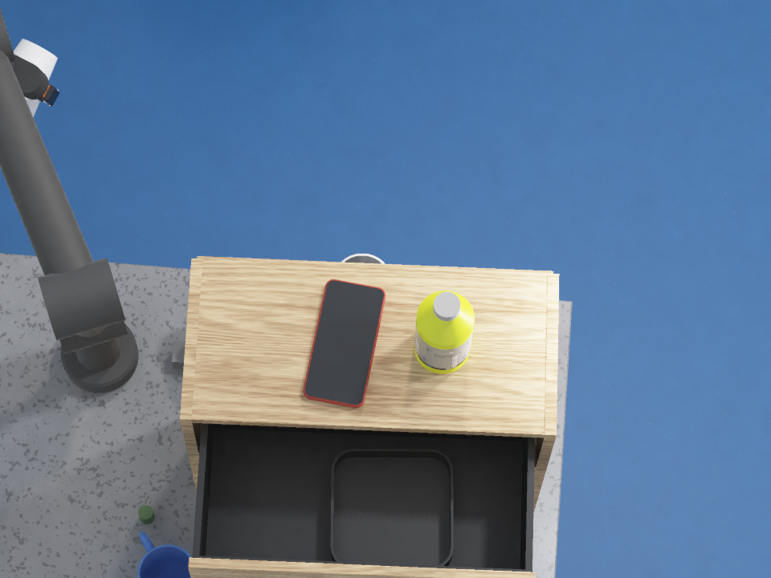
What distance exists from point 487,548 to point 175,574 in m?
0.592

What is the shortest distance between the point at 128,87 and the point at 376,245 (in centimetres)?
56.2

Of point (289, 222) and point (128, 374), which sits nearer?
point (128, 374)

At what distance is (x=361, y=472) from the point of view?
285.7 centimetres

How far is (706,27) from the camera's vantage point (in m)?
4.553

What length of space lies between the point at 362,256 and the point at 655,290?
1.186 meters

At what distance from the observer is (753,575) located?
4.193 metres

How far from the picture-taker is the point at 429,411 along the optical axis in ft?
9.005

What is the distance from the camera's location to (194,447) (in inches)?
112.04

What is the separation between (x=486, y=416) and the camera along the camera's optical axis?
2.744m

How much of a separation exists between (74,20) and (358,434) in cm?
188.3

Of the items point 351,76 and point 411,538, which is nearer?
point 411,538

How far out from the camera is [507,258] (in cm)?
438.7

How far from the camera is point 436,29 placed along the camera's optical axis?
4.543m

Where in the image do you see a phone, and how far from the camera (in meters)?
(344,343), 2.762 meters

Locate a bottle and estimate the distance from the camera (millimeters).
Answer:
[443, 331], 2651 millimeters

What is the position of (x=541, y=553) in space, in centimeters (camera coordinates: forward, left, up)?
(327.6, -21.4, -36.3)

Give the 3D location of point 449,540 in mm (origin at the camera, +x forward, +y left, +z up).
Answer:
(2831, -76, -299)

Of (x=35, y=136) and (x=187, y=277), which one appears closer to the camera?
(x=35, y=136)
